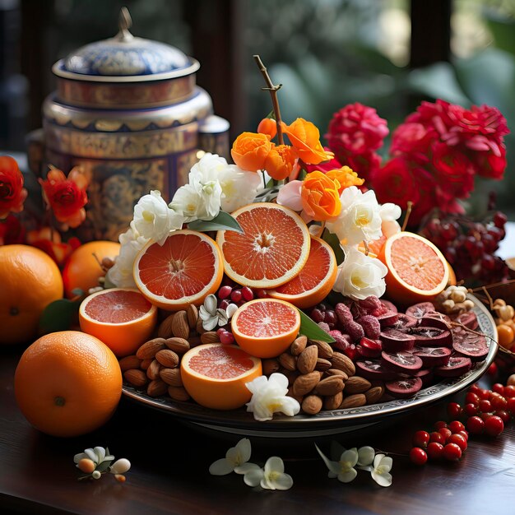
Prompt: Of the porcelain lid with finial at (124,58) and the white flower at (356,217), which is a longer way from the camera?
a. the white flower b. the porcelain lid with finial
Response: b

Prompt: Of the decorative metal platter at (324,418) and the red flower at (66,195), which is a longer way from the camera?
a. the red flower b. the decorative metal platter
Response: a

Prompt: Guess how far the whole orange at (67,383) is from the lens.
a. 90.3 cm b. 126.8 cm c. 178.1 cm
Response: a

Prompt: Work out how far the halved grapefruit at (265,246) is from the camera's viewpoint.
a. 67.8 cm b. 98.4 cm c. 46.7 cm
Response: b

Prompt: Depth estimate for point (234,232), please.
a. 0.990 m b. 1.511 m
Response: a

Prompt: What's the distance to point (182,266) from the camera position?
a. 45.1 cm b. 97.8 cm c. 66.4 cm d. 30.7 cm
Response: b

